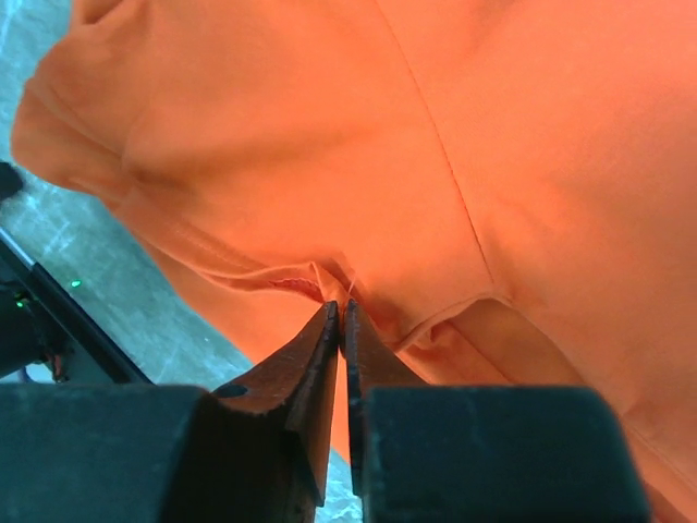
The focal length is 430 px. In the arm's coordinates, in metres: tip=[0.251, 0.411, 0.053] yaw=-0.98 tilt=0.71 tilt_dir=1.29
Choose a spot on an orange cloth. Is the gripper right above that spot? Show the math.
Orange cloth: at (475, 166)
Where the gripper would land: (364, 295)
Gap right in the picture ≈ 0.034 m
Gap up in the picture ≈ 0.049 m
Picture right, in the arm's axes = (cos(yaw), sin(yaw)) = (cos(-0.98), sin(-0.98)) = (0.557, -0.830)
Picture up, in the arm's axes = (-sin(yaw), cos(yaw)) = (0.830, 0.557)
Move = gap right · picture right + gap up · picture up = 0.034 · (0.557, -0.830) + 0.049 · (0.830, 0.557) = (0.060, -0.001) m
New position = tip + move = (0.251, 0.411) + (0.060, -0.001) = (0.311, 0.410) m
Length of the move = √(0.060² + (-0.001)²) = 0.060 m
Lined up (within 0.02 m)? 0.060 ≥ 0.02, so no
